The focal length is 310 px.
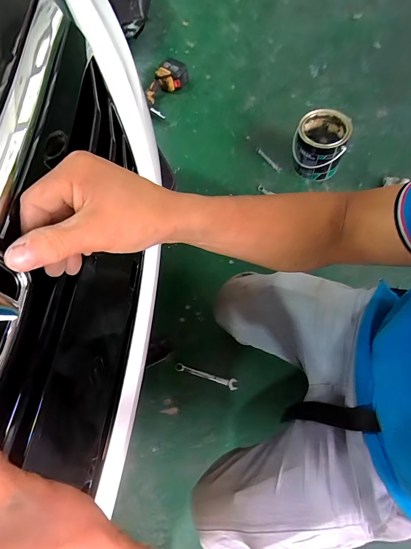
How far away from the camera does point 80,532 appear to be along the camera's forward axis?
161mm

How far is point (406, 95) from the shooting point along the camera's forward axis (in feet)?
3.670

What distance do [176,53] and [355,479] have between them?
160.8 centimetres

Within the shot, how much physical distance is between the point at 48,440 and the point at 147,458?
366 mm

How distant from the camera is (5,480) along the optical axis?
6.32 inches

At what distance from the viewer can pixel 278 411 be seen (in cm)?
80.0

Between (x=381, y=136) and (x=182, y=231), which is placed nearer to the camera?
(x=182, y=231)

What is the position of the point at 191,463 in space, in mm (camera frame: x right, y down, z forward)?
(-36, 480, 787)

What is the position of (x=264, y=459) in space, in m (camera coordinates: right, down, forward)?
(0.100, 0.315, 0.529)

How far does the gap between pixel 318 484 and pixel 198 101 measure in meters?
1.334

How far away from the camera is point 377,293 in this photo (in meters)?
0.527

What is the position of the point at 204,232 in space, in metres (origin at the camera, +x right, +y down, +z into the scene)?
(-0.001, -0.036, 0.265)

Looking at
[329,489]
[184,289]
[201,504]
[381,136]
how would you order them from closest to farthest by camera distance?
[329,489]
[201,504]
[184,289]
[381,136]

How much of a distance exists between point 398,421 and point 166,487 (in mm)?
638

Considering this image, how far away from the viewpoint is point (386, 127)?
112.0 cm

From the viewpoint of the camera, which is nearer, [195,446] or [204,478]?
[204,478]

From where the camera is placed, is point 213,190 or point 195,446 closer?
point 195,446

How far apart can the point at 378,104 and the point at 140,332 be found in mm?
1235

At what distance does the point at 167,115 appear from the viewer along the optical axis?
1260 millimetres

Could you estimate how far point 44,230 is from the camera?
0.693ft

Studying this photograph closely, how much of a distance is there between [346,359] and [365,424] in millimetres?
113

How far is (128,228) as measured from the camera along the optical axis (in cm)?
22.4

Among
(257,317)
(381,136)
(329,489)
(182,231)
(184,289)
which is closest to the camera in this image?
(182,231)
